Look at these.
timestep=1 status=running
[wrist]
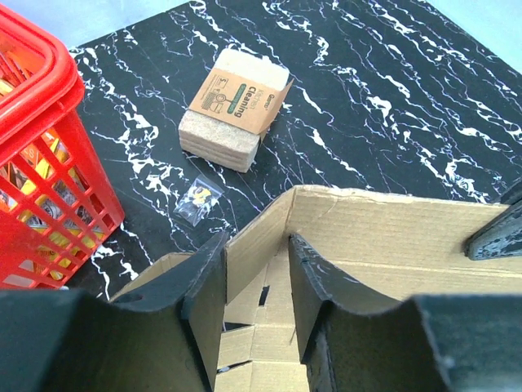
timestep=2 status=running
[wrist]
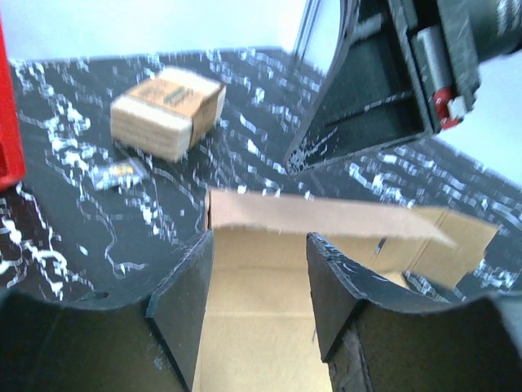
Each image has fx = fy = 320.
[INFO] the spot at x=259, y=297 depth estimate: 292 mm.
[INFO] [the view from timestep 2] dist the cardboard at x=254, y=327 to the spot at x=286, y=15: 798 mm.
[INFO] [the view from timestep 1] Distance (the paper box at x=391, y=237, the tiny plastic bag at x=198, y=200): 290 mm.
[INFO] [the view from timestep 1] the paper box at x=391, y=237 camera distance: 145 mm.
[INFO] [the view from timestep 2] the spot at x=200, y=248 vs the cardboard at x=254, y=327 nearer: The spot at x=200, y=248.
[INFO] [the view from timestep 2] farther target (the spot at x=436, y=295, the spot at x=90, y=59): The spot at x=90, y=59.
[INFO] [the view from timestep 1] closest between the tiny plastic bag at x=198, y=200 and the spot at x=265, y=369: The spot at x=265, y=369.
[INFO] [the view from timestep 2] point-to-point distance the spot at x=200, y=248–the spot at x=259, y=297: 182 mm.
